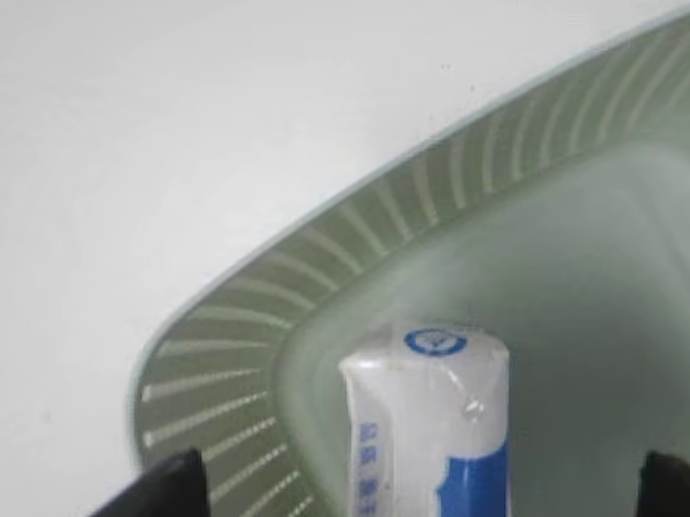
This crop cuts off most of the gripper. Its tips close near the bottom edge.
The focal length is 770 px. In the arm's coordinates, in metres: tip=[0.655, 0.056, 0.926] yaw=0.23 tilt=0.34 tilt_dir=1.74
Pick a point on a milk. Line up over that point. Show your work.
Milk: at (426, 486)
Where the gripper would land: (413, 448)
Error right in the image ≈ 0.002 m
Error up in the image ≈ -0.008 m
Image right, in the arm's axes = (cos(yaw), sin(yaw)) = (cos(0.23), sin(0.23)) = (0.974, 0.228)
Image up, in the arm's axes = (-sin(yaw), cos(yaw)) = (-0.228, 0.974)
Move = error right · image right + error up · image up = 0.002 · (0.974, 0.228) + (-0.008) · (-0.228, 0.974) = (0.004, -0.007) m
New position = tip + move = (0.655, 0.056) + (0.004, -0.007) = (0.659, 0.049) m
Distance to move = √(0.004² + (-0.007)²) = 0.008 m
Lined up already (within 0.02 m)? 0.008 < 0.02, so yes
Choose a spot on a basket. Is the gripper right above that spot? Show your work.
Basket: at (657, 139)
Where the gripper would land: (413, 448)
Error right in the image ≈ 0.084 m
Error up in the image ≈ 0.088 m
Image right, in the arm's axes = (cos(yaw), sin(yaw)) = (cos(0.23), sin(0.23)) = (0.974, 0.228)
Image up, in the arm's axes = (-sin(yaw), cos(yaw)) = (-0.228, 0.974)
Move = error right · image right + error up · image up = 0.084 · (0.974, 0.228) + 0.088 · (-0.228, 0.974) = (0.062, 0.105) m
New position = tip + move = (0.655, 0.056) + (0.062, 0.105) = (0.717, 0.161) m
Distance to move = √(0.062² + 0.105²) = 0.122 m
Lined up (within 0.02 m)? 0.122 ≥ 0.02, so no
